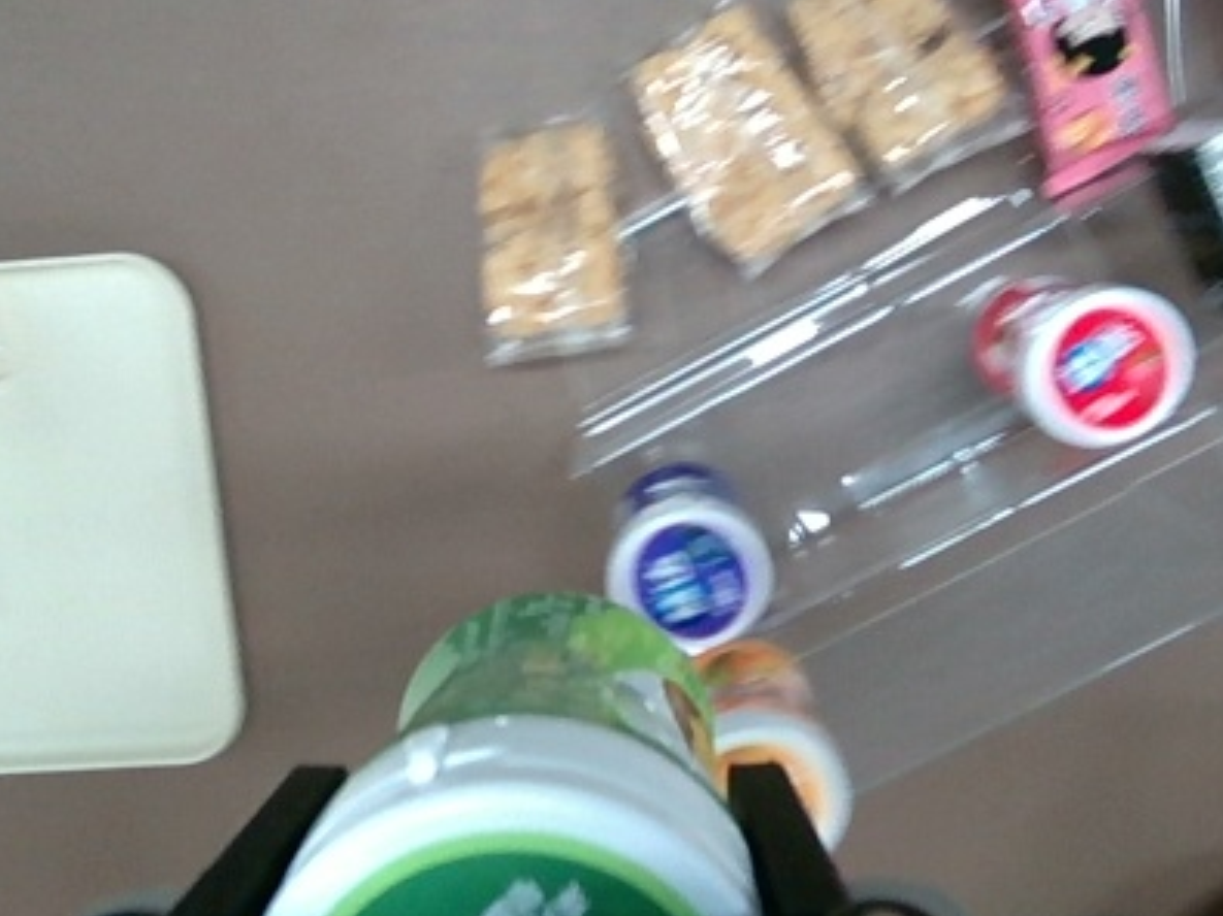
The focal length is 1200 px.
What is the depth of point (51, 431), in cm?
60.3
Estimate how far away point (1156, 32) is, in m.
0.561
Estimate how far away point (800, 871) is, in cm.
11.7
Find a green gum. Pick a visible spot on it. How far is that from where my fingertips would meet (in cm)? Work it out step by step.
Where the fingertips would meet: at (545, 804), depth ≈ 15.5 cm
Green gum: at (512, 905), depth ≈ 11.4 cm
Forward = object depth - fingertip depth = 11.4 - 15.5 = -4.1 cm
Right of the fingertips ≈ -0.1 cm
Down from the fingertips ≈ -0.4 cm
Distance = √(forward² + right² + down²) = √((-4.1)² + (-0.1)² + (-0.4)²) = 4.1 cm
